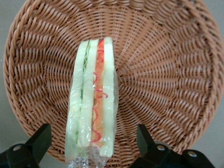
how much further forward from the gripper tips to the basket near (165, 62)
About 7.0 centimeters.
Needed: the hand-frame displacement taking the fingertips to the sandwich near (93, 112).
Left by 0.1 centimeters, up by 2.0 centimeters, back by 0.9 centimeters.
On the wrist camera, does the arm need to shift up or down to be pointed dead at the basket near (165, 62)?
Up.
